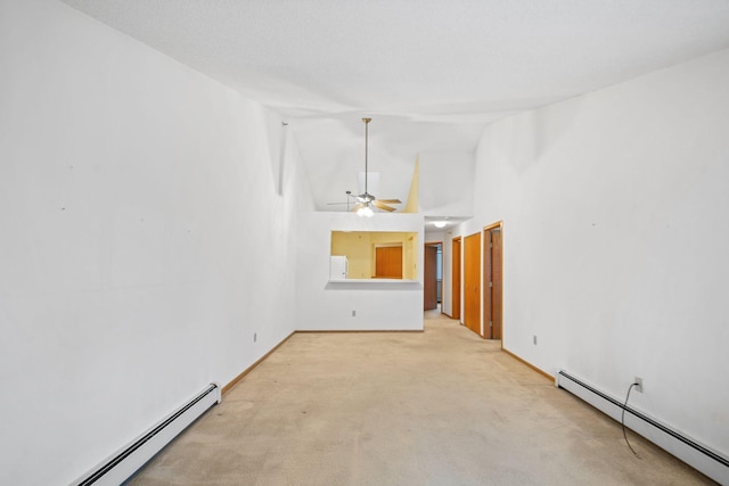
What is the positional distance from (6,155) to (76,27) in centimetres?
82

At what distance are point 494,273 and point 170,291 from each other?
4.98 m

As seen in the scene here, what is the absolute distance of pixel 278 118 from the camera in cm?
475

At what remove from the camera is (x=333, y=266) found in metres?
7.10

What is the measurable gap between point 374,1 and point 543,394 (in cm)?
355

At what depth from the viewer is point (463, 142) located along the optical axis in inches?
247

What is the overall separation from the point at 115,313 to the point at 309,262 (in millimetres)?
4502

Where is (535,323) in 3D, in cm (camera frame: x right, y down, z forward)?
(201, 95, 421)

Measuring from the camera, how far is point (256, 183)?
13.6 feet

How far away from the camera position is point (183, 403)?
2666mm

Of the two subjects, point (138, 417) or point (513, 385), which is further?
point (513, 385)

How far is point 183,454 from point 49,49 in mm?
2345

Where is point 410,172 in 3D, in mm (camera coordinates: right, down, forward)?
(931, -1426, 7262)

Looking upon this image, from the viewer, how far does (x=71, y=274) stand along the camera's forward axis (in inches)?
68.7

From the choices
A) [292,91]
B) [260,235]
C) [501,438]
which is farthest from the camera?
[260,235]

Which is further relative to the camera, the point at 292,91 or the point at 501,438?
the point at 292,91

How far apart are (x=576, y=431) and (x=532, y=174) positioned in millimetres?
2816

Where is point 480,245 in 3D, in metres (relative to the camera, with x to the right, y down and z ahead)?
(1.99, 0.04, 6.18)

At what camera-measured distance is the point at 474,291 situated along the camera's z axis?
6.61 metres

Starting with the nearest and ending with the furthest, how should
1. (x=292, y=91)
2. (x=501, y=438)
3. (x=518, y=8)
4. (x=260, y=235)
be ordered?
(x=518, y=8), (x=501, y=438), (x=292, y=91), (x=260, y=235)

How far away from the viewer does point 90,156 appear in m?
1.85

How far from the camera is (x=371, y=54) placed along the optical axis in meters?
2.62

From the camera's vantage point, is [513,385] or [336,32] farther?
[513,385]
